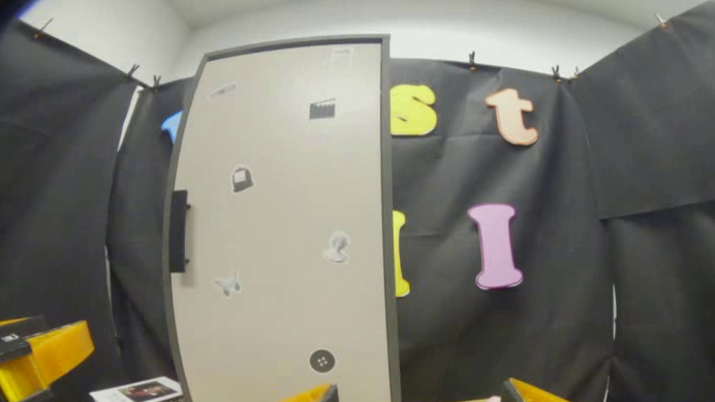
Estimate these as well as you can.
Input: The surface at (200, 241) to the surface at (261, 30), how far? A rough figure will do.
Output: Approximately 1.76 metres.
Input: Give me the depth of the surface at (602, 357). A rough figure will do.
Output: Close to 0.81 metres.
Input: If you stretched a string from the surface at (303, 325) straight to the surface at (265, 296), how long would it be? A rough figure will do.
Output: About 0.08 metres, straight-line.
Input: Range to the surface at (265, 296)? A rough figure will do.
Output: That's 0.49 metres.
